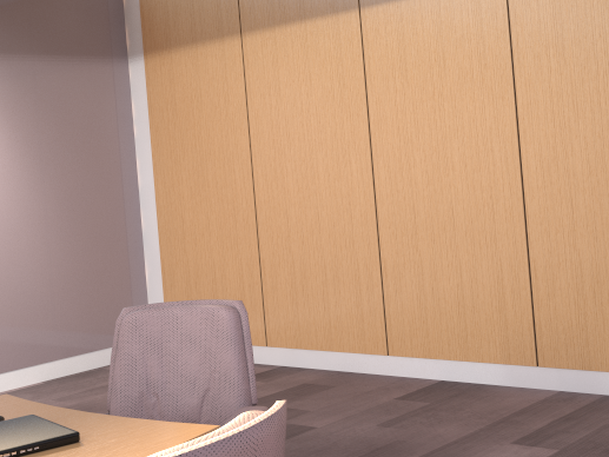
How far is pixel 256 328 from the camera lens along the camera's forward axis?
24.8 ft

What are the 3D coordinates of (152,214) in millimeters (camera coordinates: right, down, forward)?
(-1186, -109, 8211)

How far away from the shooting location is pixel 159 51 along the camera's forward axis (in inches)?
313

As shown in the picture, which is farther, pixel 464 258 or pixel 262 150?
pixel 262 150

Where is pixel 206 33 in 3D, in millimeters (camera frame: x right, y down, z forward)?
(-716, -1428, 7596)

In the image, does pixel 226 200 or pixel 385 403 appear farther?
pixel 226 200

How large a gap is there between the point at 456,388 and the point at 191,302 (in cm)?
289

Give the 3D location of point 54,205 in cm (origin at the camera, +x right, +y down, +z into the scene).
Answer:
(-183, -17, 771)

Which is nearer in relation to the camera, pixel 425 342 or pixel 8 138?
pixel 425 342

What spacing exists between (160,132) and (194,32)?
0.85 m

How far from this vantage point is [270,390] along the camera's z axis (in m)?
6.67

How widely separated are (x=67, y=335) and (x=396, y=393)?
2750mm

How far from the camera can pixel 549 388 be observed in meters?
6.02

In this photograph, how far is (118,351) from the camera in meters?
3.72

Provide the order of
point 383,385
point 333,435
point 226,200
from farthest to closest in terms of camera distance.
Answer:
point 226,200 → point 383,385 → point 333,435

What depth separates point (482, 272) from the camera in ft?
20.4

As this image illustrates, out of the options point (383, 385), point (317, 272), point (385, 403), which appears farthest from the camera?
point (317, 272)

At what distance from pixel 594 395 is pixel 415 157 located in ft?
5.80

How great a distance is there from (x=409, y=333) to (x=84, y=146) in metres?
2.94

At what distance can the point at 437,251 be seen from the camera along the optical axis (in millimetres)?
6430

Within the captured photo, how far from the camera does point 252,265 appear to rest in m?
7.52

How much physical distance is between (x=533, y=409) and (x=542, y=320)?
1.93ft

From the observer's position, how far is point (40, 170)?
7.63m
